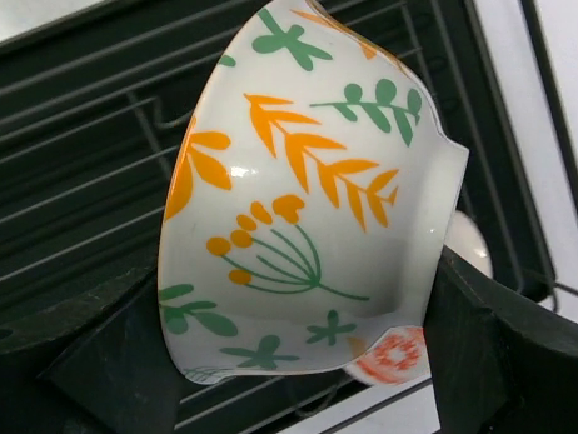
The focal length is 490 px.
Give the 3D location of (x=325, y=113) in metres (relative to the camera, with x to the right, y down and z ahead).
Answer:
(0.008, -0.022, 0.104)

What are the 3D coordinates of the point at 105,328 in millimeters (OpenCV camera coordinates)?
(-31, 19, 89)

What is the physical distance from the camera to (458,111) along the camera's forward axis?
0.314 metres

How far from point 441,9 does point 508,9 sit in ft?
0.267

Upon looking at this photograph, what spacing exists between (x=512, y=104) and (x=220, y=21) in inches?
8.92

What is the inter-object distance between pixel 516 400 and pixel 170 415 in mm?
85

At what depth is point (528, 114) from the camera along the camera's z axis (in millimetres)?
367

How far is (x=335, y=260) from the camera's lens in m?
0.104

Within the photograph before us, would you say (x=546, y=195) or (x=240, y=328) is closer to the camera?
(x=240, y=328)

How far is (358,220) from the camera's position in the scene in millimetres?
104

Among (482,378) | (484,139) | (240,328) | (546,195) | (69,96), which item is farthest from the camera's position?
(546,195)

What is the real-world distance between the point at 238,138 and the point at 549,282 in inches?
12.96

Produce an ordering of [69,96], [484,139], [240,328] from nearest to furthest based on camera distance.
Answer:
1. [240,328]
2. [69,96]
3. [484,139]

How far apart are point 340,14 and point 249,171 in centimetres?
23.8

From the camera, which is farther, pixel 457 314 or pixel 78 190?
pixel 78 190

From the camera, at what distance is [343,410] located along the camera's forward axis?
0.370 m

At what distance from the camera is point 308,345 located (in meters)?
0.116

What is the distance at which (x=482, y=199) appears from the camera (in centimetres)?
33.1

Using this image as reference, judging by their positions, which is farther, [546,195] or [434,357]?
[546,195]

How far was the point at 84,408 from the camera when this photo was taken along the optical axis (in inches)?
3.23

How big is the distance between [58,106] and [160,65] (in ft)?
0.211

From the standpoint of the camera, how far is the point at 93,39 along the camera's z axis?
11.53 inches

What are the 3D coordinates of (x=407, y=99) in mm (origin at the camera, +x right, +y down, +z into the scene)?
(28, -28, 114)
